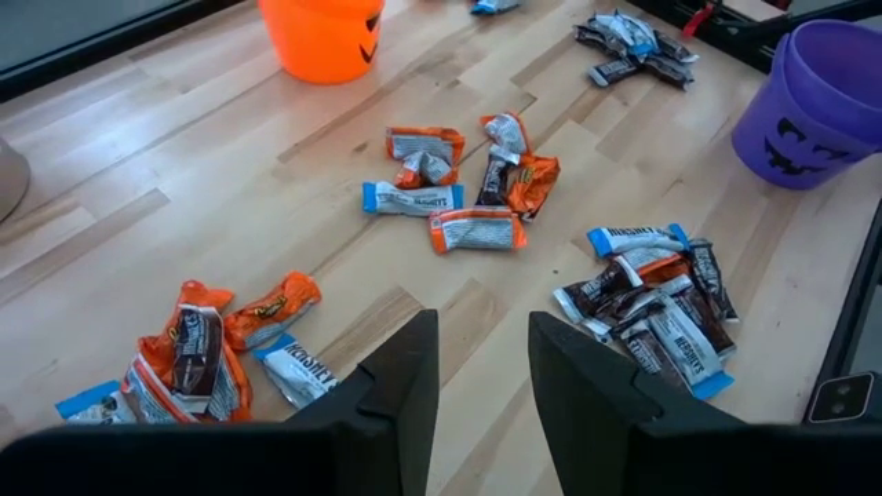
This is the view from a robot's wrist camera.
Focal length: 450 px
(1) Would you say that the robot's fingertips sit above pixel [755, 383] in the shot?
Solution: yes
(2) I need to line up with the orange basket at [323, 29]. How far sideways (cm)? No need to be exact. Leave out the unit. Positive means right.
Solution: -13
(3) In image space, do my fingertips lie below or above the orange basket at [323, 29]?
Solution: below
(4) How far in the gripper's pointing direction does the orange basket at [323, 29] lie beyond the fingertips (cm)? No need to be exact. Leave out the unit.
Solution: 37
